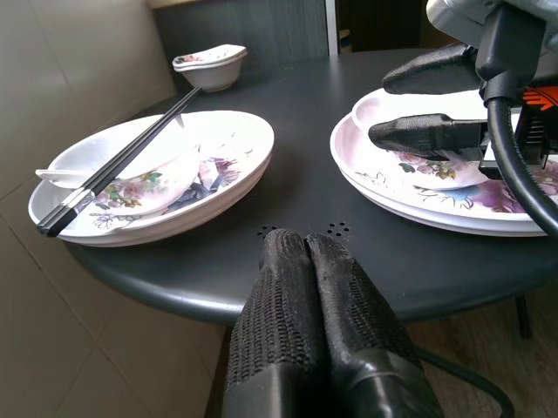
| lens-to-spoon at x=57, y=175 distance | 25 cm |
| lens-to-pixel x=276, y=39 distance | 77 cm |
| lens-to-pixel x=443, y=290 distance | 19 cm |
